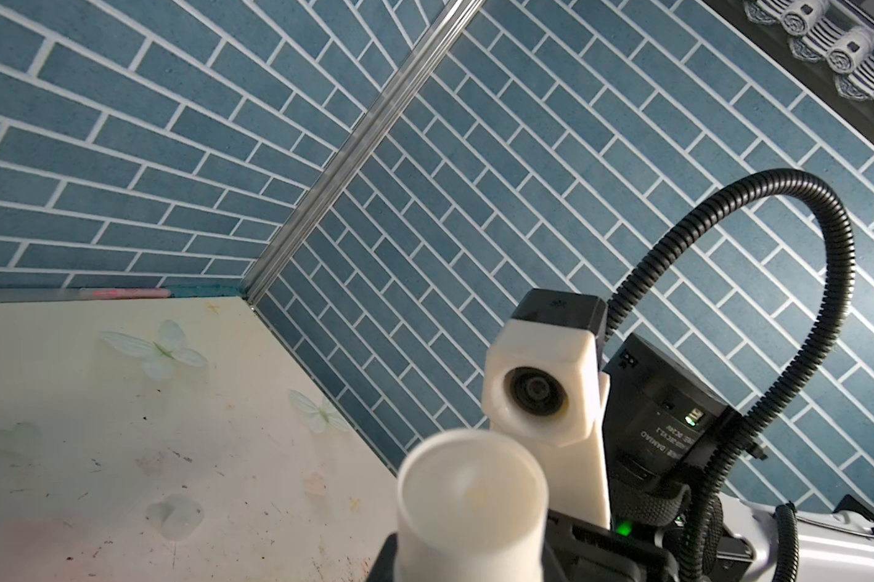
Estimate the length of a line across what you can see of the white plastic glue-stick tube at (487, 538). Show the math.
True size ≈ 2.1 cm
Edge pixels: (397, 535), (541, 541)
Size in the image = √((541 − 397)² + (541 − 535)²) = 144 px
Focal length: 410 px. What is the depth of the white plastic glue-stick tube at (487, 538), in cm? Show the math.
Depth = focal length × true size ÷ size in the image = 410 × 2.1 ÷ 144 = 6.0 cm
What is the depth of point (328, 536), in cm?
51.1
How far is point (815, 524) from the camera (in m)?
0.30
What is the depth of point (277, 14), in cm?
46.7
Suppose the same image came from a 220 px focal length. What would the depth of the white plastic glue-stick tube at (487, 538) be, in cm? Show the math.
Depth = focal length × true size ÷ size in the image = 220 × 2.1 ÷ 144 = 3.2 cm
